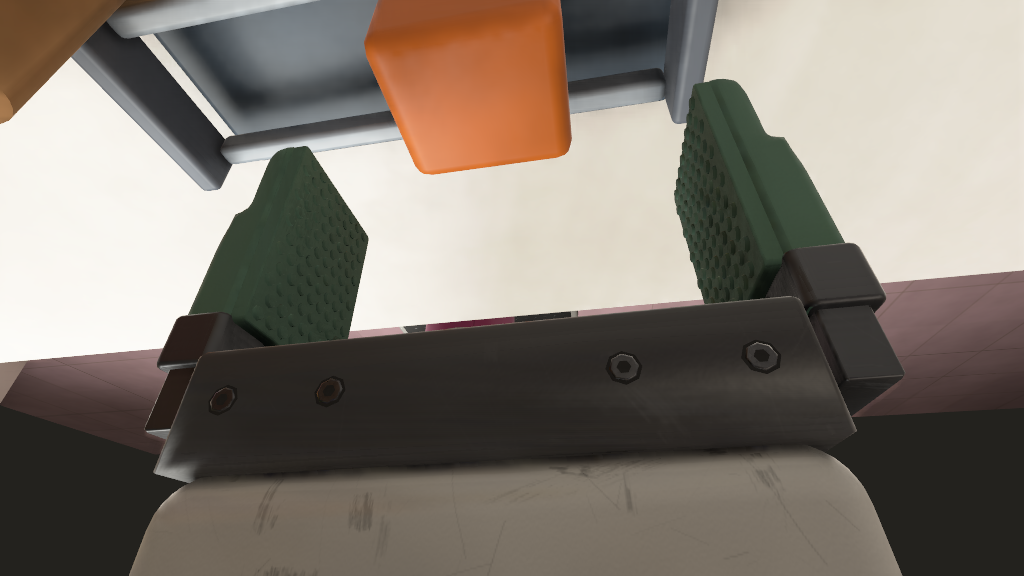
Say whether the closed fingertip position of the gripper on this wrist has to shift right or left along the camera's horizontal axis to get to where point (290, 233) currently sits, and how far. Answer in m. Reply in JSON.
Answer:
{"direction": "left", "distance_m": 0.049}

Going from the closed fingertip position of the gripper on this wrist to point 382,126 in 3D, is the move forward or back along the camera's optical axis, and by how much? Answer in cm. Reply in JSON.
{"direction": "forward", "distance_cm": 7.3}

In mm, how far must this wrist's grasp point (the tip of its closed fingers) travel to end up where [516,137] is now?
38

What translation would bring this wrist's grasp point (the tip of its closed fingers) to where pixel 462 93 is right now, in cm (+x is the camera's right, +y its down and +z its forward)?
(-1.3, -3.0, 1.8)

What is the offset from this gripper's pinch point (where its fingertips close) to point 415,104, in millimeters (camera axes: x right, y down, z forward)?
(-29, -28, 22)

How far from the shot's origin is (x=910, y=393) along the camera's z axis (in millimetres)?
2523

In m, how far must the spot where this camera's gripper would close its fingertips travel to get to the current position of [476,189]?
0.156

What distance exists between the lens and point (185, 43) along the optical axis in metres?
0.195

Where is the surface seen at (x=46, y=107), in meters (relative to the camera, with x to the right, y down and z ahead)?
(-0.234, -0.091, 0.232)

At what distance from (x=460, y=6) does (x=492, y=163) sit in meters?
0.051

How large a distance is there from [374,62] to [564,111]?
0.201ft

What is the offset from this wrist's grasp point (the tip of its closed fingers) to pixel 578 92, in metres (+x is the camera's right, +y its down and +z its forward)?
(0.030, -0.048, 0.061)

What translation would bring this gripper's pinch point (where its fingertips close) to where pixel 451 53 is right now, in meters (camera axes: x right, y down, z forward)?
(-0.015, -0.037, 0.008)

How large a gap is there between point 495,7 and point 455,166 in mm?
55

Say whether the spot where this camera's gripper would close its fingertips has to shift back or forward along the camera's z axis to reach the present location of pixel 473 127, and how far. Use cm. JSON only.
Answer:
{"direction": "forward", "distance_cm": 2.9}

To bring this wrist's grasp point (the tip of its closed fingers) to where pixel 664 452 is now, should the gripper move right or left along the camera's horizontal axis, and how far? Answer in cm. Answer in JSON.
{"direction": "right", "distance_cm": 2.2}

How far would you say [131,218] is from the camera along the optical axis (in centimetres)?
30.0

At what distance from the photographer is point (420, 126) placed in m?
0.156

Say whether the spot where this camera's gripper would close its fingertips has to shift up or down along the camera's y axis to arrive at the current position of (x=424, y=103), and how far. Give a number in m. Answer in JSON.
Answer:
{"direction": "up", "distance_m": 0.028}

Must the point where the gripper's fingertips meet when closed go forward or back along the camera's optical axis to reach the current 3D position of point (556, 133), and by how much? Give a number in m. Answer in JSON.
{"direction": "forward", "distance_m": 0.031}
